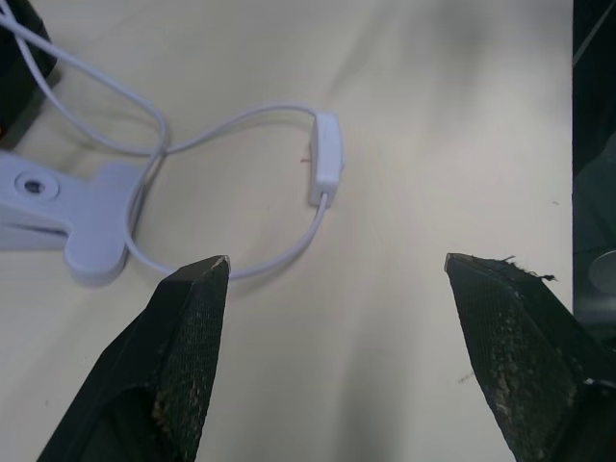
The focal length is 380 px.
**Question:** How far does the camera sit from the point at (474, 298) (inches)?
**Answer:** Around 3.5in

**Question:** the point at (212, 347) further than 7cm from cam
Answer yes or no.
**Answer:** Yes

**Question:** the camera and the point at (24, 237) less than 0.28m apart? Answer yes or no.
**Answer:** Yes

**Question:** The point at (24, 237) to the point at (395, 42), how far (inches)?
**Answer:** Around 12.4in

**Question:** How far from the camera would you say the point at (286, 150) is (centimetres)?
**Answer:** Around 24.7cm

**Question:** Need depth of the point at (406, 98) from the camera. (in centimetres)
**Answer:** Around 28.8cm

